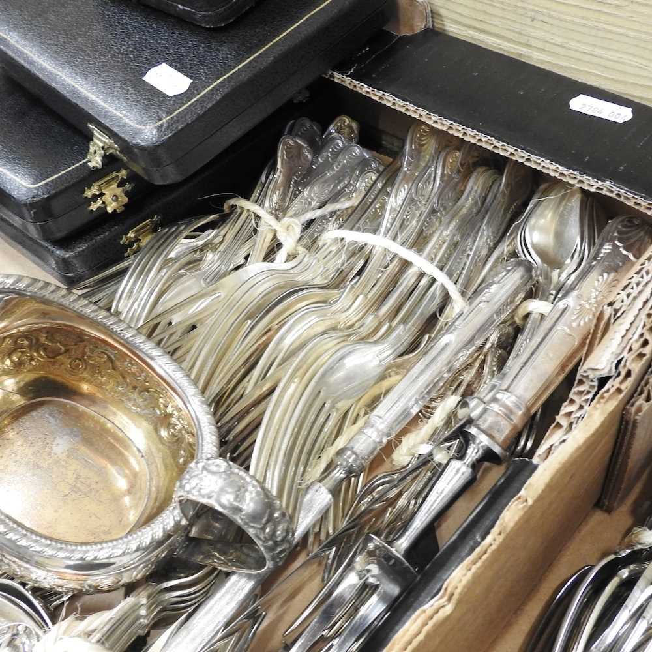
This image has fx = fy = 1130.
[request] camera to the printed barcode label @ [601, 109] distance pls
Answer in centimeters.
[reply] 58.6 cm
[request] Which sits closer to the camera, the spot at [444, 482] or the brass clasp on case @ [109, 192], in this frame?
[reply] the spot at [444, 482]
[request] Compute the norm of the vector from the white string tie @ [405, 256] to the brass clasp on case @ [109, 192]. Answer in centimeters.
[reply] 16.0 cm
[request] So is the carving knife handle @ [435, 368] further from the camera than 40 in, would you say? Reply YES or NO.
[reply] NO
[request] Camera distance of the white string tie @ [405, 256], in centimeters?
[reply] 59.5 cm
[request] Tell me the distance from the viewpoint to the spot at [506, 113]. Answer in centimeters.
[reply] 58.7 cm
